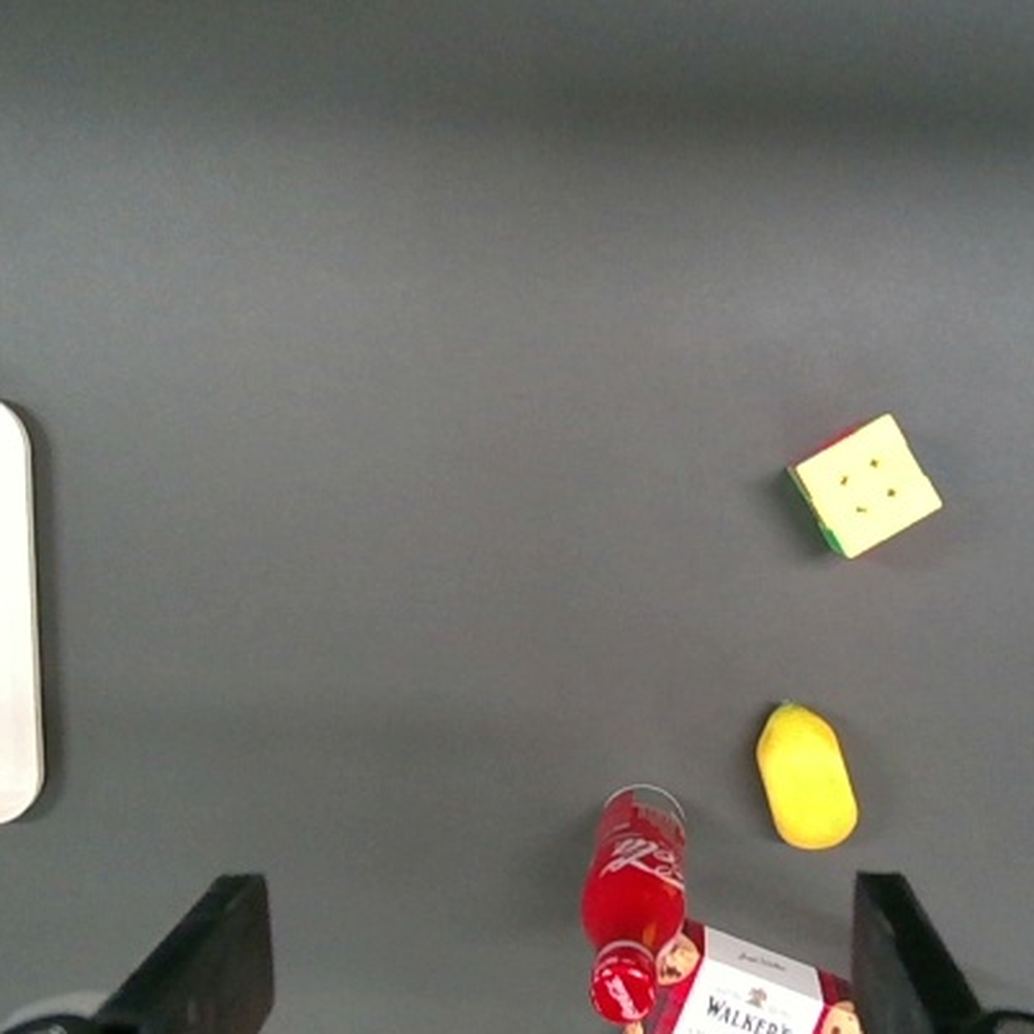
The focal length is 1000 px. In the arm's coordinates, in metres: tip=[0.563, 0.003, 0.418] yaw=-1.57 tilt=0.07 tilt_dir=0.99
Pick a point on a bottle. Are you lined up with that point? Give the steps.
Bottle: at (634, 904)
Spot straight below the gripper: (643, 574)
Gap right in the picture ≈ -0.002 m
Gap up in the picture ≈ -0.138 m
Picture right, in the arm's axes = (cos(yaw), sin(yaw)) = (cos(-1.57), sin(-1.57)) = (0.001, -1.000)
Picture up, in the arm's axes = (-sin(yaw), cos(yaw)) = (1.000, 0.001)
Move = gap right × picture right + gap up × picture up = -0.002 × (0.001, -1.000) + (-0.138) × (1.000, 0.001) = (-0.138, 0.002) m
New position = tip + move = (0.563, 0.003) + (-0.138, 0.002) = (0.425, 0.005) m
Length of the move = √((-0.138)² + 0.002²) = 0.138 m
Lined up (within 0.02 m)? 0.138 ≥ 0.02, so no
